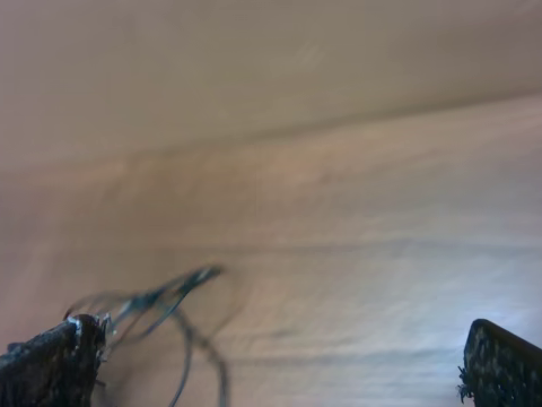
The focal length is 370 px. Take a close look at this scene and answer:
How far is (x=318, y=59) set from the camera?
0.383m

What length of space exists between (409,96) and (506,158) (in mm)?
123

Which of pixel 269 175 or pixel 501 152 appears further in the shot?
pixel 269 175

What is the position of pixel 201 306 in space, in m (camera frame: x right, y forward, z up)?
(-0.082, 0.441, -0.123)

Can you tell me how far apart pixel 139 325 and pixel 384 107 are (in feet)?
1.334

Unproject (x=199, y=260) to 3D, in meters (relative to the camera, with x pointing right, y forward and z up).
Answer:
(-0.091, 0.472, -0.072)

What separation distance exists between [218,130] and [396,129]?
0.251 m

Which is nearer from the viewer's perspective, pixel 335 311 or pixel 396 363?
pixel 396 363

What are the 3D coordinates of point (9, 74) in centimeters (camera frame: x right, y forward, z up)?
(-34.8, 50.1, 17.3)

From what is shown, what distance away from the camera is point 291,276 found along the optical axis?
403 mm

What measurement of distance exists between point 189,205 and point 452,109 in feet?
1.170

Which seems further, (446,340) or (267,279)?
(267,279)

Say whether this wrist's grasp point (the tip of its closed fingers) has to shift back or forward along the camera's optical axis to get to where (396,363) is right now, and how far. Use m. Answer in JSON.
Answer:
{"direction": "forward", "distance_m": 0.226}

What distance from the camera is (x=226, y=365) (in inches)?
15.57

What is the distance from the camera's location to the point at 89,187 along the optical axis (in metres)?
0.652

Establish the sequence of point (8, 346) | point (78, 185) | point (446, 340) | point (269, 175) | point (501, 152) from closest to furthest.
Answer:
point (446, 340) → point (501, 152) → point (269, 175) → point (8, 346) → point (78, 185)

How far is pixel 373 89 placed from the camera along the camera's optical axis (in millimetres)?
408

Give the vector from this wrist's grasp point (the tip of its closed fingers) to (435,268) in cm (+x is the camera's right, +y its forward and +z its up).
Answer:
(15.0, 24.3, -2.7)

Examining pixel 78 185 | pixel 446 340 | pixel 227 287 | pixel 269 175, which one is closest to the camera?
pixel 446 340

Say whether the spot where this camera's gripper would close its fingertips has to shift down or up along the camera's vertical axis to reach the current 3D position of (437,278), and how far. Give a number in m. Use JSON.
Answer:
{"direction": "down", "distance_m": 0.036}

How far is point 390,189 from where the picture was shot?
1.285 feet

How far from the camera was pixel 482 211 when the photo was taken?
0.338 metres

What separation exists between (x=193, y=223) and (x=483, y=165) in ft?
1.167

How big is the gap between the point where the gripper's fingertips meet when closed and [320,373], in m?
0.286

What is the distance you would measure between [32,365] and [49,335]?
1.0 centimetres

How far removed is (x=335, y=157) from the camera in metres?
0.441

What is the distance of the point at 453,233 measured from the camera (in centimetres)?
34.3
